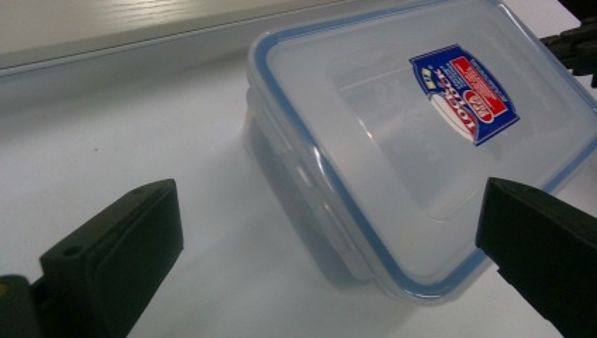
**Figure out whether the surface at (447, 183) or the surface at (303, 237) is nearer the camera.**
surface at (447, 183)

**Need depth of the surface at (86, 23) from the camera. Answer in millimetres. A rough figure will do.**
165

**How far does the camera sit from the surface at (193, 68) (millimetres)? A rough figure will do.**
187

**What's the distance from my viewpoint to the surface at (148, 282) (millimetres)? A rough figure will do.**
73

